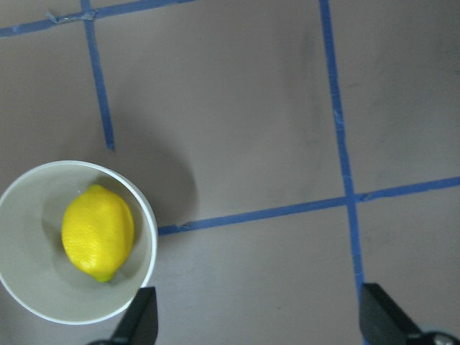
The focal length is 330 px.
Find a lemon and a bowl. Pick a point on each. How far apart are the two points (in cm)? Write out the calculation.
Lemon: at (98, 223), depth ≈ 31.1 cm
Bowl: at (39, 276), depth ≈ 33.1 cm
Difference across the image ≈ 8.8 cm
Depth difference = 33.1 − 31.1 = 2.0 cm
Distance = √(difference across the image² + depth difference²) = √(8.8² + 2.0²) = 9.0 cm
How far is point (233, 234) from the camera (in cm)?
36.8
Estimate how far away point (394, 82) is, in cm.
35.0
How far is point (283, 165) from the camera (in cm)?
36.0
